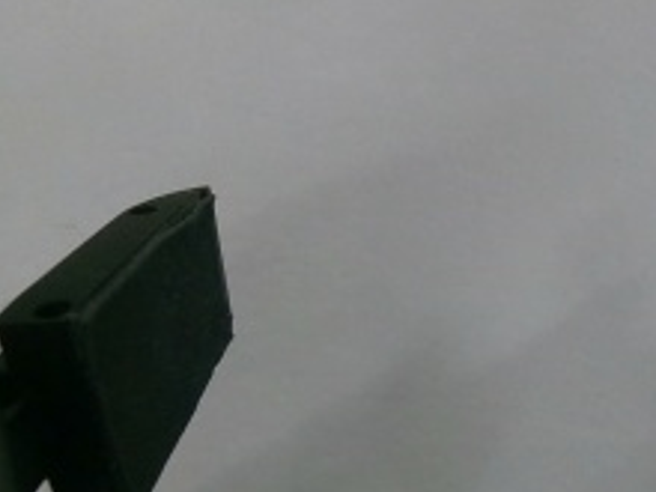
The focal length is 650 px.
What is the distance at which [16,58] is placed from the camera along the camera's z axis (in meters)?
0.195

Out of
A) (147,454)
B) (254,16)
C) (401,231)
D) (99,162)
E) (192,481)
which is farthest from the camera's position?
(254,16)

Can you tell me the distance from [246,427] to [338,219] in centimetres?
5.2

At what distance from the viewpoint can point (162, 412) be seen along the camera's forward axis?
85 millimetres

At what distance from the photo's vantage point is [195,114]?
17.6 centimetres

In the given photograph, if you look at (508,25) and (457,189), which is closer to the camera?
(457,189)

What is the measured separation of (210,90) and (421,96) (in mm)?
56

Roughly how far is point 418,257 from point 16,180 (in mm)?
100

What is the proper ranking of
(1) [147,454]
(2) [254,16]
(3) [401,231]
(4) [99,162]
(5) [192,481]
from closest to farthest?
(1) [147,454] → (5) [192,481] → (3) [401,231] → (4) [99,162] → (2) [254,16]

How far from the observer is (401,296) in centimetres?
13.9

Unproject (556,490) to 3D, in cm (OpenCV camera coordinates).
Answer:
(4.2, 4.5, 11.2)

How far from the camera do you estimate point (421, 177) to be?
15.6 cm

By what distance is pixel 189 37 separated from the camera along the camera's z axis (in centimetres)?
19.3

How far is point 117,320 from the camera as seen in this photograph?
7.5 centimetres

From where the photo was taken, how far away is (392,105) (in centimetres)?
17.0

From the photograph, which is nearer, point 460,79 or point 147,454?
point 147,454

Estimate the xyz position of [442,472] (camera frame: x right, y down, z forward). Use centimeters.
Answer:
(2.1, 4.2, 11.7)

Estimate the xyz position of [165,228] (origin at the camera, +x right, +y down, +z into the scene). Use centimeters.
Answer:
(-2.1, -0.2, 8.8)

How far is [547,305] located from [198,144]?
9.5 cm

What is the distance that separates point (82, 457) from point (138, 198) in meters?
0.096

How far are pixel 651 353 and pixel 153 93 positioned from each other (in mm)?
140

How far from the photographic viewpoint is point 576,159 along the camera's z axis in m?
0.153

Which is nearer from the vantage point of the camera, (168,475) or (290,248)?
(168,475)
